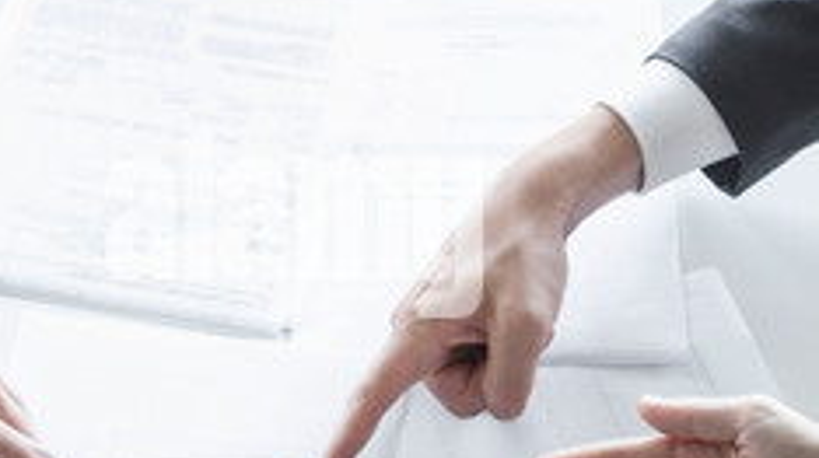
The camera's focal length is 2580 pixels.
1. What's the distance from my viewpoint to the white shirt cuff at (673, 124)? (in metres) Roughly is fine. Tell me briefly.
About 1.4 m from the camera.
